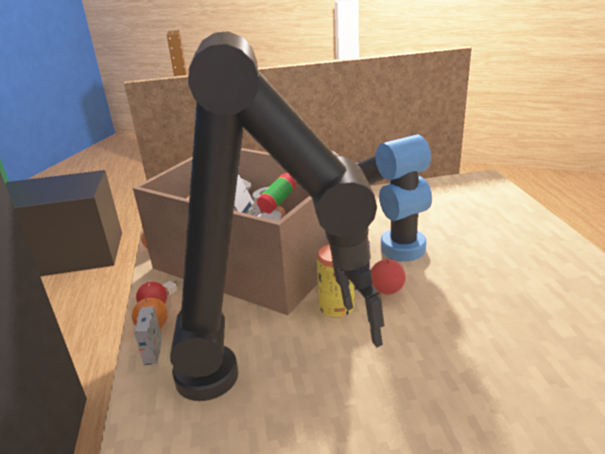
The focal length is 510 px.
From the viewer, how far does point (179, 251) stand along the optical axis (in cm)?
118.5

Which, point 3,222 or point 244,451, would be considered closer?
point 244,451

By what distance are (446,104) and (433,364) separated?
3.703 ft

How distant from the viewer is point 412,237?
4.039 ft

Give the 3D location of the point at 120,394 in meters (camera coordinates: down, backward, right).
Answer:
(0.301, -0.923, -0.326)

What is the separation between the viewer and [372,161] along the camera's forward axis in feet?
3.992

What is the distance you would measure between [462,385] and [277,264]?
0.408m

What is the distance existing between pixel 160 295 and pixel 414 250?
58.9 cm

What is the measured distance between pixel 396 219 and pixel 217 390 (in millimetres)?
557

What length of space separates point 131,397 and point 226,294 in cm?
31.9

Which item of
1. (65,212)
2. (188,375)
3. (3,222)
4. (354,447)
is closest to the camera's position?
(354,447)

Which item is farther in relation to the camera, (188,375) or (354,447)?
(188,375)

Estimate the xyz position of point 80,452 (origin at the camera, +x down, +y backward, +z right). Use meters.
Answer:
(0.716, -1.634, -0.704)

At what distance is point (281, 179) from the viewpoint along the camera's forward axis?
1.194m

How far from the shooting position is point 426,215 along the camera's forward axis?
1.426 meters

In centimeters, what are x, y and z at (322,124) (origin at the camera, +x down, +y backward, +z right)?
(-35.0, -175.5, 6.9)

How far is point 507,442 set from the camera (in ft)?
2.599

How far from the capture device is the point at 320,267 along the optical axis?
1021mm

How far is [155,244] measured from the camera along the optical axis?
122.3 cm

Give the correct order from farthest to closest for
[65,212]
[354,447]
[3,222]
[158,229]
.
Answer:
[65,212] > [3,222] > [158,229] > [354,447]

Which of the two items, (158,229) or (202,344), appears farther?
(158,229)

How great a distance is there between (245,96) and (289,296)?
52.5cm

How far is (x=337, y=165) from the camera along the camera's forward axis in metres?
0.732
